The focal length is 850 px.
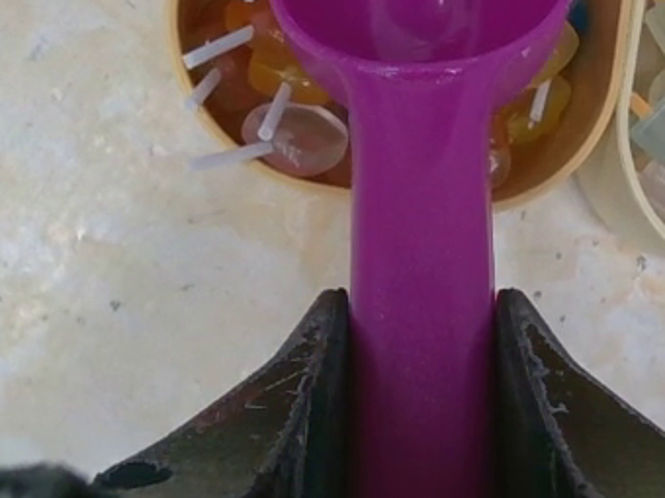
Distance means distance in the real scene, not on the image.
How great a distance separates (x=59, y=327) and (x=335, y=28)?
11.2cm

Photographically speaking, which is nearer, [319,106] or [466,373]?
[466,373]

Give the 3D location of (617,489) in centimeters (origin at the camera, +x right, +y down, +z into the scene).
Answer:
(2.3, 2.0, 6.8)

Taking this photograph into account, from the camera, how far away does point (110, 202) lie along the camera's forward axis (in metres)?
0.23

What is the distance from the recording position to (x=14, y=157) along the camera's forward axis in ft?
0.73

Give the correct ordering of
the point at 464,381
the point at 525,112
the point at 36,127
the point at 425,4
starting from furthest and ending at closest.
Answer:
1. the point at 36,127
2. the point at 525,112
3. the point at 425,4
4. the point at 464,381

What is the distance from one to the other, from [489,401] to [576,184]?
0.12 meters

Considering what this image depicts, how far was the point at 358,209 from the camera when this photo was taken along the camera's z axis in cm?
13.5

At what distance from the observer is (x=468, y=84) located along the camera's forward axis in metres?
0.14

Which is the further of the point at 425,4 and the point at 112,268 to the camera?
the point at 112,268

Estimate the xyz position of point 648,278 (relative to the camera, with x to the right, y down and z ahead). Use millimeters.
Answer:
(92, 9, 236)

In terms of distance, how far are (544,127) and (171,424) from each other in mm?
123

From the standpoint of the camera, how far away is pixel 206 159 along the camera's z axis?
0.730 feet

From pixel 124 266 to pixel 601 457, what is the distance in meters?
0.17

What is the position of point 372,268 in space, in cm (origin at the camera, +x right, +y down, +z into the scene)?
(0.7, 0.3, 13.0)

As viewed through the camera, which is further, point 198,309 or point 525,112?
point 198,309

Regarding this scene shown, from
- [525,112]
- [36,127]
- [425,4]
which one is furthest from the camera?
[36,127]

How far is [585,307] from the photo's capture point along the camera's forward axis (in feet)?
0.78

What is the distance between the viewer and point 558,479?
7.2cm

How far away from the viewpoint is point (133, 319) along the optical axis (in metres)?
0.23

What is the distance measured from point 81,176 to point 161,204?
0.02 m

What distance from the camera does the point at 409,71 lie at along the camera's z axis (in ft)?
0.46

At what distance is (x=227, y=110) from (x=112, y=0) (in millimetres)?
60
